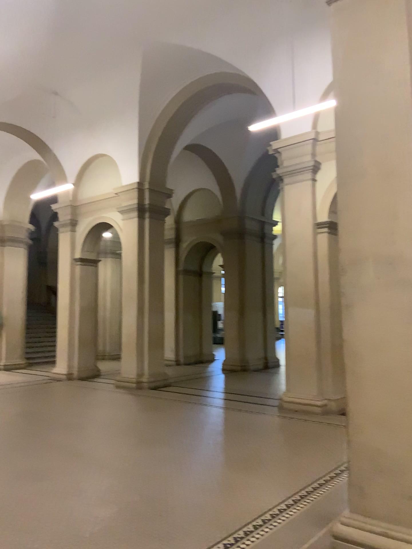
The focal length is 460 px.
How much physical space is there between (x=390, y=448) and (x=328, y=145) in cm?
211

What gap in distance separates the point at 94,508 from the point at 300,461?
7.18 ft

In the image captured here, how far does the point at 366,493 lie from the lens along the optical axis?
3006mm

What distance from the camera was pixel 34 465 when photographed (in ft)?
15.7

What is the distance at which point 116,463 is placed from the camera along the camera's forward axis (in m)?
4.81

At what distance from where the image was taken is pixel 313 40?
11.3ft

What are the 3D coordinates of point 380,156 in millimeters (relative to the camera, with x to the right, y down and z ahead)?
(1186, -760, 3100)

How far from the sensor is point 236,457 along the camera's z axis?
4.99 meters

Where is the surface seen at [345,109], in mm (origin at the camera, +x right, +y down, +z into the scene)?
(1009, -1145, 3283)

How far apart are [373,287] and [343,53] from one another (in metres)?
1.72

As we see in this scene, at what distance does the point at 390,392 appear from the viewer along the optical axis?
294 centimetres

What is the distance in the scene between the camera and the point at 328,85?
3.38 meters

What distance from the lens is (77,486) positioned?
4.24 meters

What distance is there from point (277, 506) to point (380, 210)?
8.34 ft

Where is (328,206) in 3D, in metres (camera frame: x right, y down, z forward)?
(0.90, -0.46, 3.33)

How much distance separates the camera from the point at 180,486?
4.23 meters

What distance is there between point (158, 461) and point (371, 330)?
115 inches
